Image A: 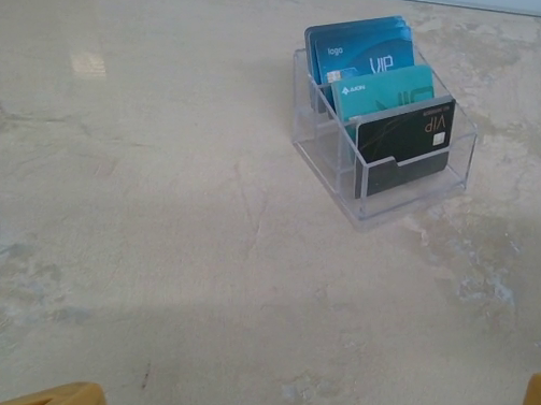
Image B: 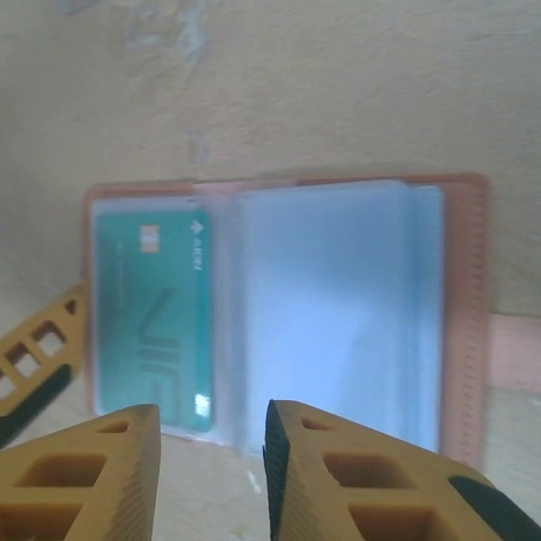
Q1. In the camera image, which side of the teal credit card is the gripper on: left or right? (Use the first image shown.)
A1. left

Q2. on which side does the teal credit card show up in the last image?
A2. left

